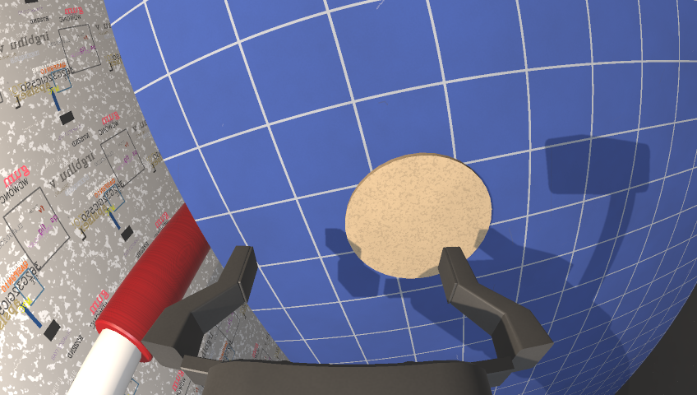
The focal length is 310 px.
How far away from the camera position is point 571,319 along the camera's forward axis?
255 mm

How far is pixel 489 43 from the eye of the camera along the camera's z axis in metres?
0.14

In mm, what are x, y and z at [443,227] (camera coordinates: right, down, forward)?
(61, 19, 194)

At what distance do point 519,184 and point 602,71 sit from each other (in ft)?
0.31

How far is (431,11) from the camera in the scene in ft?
0.43

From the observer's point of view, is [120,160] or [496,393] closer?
[496,393]

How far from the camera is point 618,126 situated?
0.15 meters

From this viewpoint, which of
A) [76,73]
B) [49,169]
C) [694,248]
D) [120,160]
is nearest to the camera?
[694,248]

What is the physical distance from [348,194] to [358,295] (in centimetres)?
9.1

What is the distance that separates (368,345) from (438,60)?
24.8 cm

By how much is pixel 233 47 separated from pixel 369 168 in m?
0.10

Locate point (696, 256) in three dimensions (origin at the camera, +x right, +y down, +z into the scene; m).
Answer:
(0.445, 0.075, 0.211)

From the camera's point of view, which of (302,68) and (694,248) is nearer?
(302,68)

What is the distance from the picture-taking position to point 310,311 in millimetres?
249

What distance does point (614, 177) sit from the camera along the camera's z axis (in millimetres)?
171

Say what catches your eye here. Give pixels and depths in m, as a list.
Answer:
- coaster [417,214]: 0.190 m

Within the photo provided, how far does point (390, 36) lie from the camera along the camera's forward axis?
141mm

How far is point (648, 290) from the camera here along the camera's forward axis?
0.24 metres
